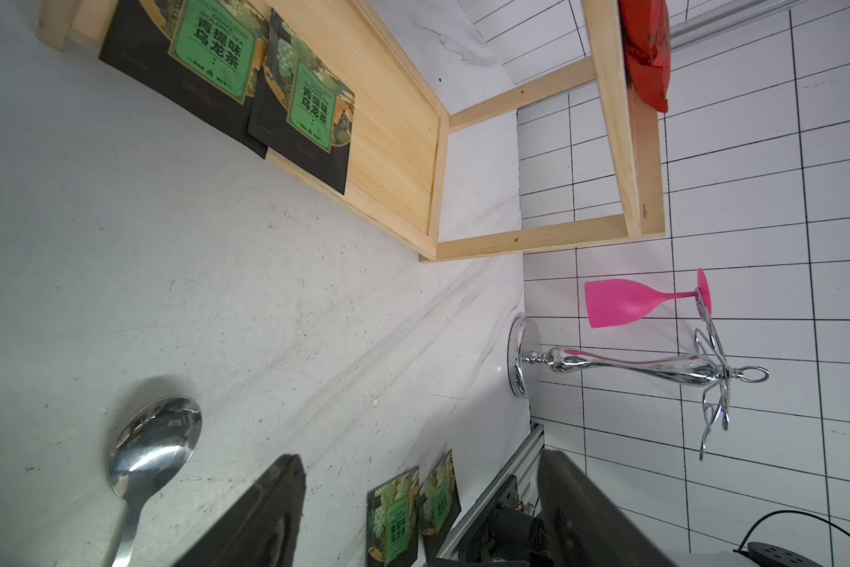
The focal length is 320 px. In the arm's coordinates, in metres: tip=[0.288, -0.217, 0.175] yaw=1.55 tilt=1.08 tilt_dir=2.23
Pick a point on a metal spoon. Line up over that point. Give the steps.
Metal spoon: at (152, 447)
Where the gripper would land: (189, 398)
Gap right in the picture ≈ -0.022 m
Gap up in the picture ≈ -0.016 m
Picture right, in the arm's axes = (cos(yaw), sin(yaw)) = (cos(1.55), sin(1.55)) = (0.021, 1.000)
Picture up, in the arm's axes = (-sin(yaw), cos(yaw)) = (-1.000, 0.021)
Move = gap right · picture right + gap up · picture up = -0.022 · (0.021, 1.000) + (-0.016) · (-1.000, 0.021) = (0.016, -0.022) m
New position = tip + move = (0.288, -0.217) + (0.016, -0.022) = (0.304, -0.239) m
Length of the move = √(0.016² + (-0.022)²) = 0.027 m
Lined up before the move (within 0.02 m)? 0.027 ≥ 0.02, so no
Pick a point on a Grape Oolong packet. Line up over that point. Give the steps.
Grape Oolong packet: at (392, 526)
Where the gripper would land: (189, 398)
Gap right in the picture ≈ 0.185 m
Gap up in the picture ≈ -0.147 m
Picture right, in the arm's axes = (cos(yaw), sin(yaw)) = (cos(1.55), sin(1.55)) = (0.021, 1.000)
Picture up, in the arm's axes = (-sin(yaw), cos(yaw)) = (-1.000, 0.021)
Move = gap right · picture right + gap up · picture up = 0.185 · (0.021, 1.000) + (-0.147) · (-1.000, 0.021) = (0.151, 0.182) m
New position = tip + move = (0.288, -0.217) + (0.151, 0.182) = (0.439, -0.035) m
Length of the move = √(0.151² + 0.182²) = 0.236 m
Lined up before the move (within 0.02 m)? 0.236 ≥ 0.02, so no
